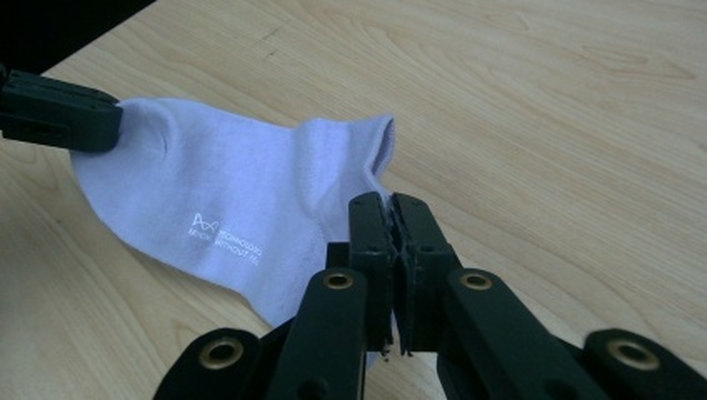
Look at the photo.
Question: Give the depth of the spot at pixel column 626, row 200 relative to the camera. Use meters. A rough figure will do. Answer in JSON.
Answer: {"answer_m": 0.17}

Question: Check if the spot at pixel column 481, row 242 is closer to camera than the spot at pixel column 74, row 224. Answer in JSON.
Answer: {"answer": true}

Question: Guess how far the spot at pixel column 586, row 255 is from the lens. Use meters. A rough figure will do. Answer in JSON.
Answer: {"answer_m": 0.16}

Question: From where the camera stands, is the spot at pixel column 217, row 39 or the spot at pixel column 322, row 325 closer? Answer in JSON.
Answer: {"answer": "spot at pixel column 322, row 325"}

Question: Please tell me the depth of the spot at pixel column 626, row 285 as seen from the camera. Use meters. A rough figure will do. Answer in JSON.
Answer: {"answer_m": 0.15}

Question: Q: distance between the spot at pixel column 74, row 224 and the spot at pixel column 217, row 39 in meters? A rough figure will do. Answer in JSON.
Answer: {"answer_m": 0.18}

